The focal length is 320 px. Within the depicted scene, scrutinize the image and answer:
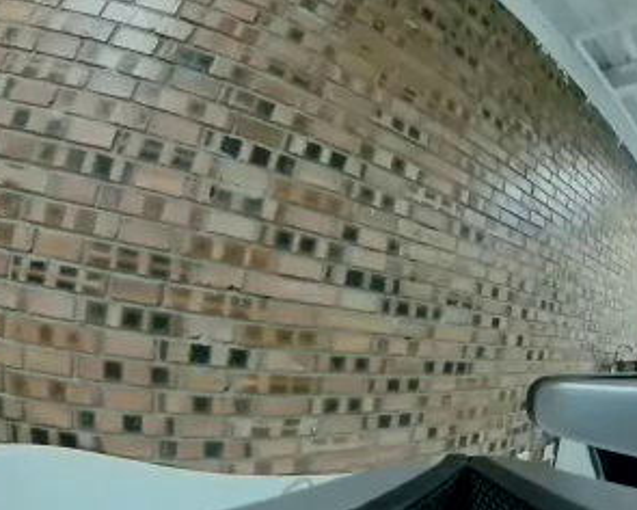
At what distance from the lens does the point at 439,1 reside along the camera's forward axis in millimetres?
1038

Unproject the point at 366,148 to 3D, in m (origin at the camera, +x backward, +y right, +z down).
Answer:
(-0.943, 0.123, -0.310)

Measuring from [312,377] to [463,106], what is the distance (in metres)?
1.031

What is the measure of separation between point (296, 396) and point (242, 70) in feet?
2.759

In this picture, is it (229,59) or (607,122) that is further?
(607,122)

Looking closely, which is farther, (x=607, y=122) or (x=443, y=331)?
(x=607, y=122)

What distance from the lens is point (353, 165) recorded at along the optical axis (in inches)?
36.56

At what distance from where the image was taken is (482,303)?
107.2 centimetres

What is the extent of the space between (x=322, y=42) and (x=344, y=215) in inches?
19.79

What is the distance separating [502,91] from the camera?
113.5cm

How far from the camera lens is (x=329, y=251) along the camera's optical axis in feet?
2.958

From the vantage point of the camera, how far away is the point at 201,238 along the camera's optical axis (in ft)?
2.653

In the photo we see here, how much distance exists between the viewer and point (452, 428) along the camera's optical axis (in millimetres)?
1013

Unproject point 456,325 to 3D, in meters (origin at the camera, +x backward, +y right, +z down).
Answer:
(-1.030, 0.461, 0.241)

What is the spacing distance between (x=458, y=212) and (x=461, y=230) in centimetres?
6.1

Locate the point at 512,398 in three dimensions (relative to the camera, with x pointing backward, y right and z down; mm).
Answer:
(-1119, 785, 619)

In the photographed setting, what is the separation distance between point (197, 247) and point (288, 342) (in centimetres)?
31.5

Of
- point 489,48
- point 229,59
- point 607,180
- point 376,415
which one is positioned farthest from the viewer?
point 607,180

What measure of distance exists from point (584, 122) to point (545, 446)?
1845mm

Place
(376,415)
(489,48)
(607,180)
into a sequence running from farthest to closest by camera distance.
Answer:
(607,180)
(489,48)
(376,415)

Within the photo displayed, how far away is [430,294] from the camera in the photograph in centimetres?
100.2

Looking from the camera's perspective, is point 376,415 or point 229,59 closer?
point 229,59

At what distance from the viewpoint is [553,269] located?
1224 mm
